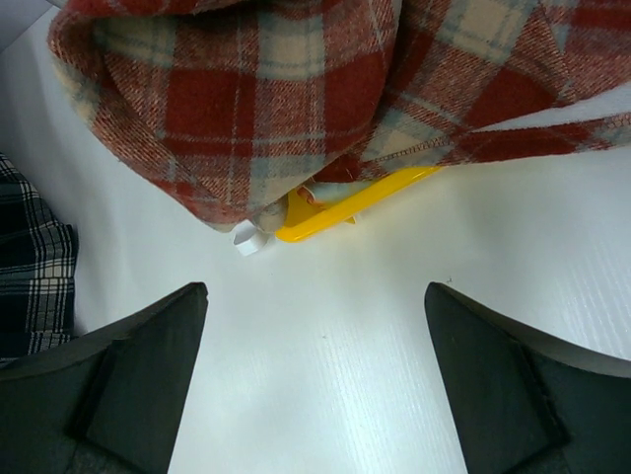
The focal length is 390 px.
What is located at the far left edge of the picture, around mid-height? A dark checked fabric.
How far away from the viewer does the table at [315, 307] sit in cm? 35.0 centimetres.
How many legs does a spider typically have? A spider typically has eight legs.
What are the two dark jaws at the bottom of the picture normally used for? They are normally used for grasping and holding objects.
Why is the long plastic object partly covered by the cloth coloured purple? The long plastic object partly covered by the cloth is yellow, not purple.
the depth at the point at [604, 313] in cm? 26.3 centimetres.
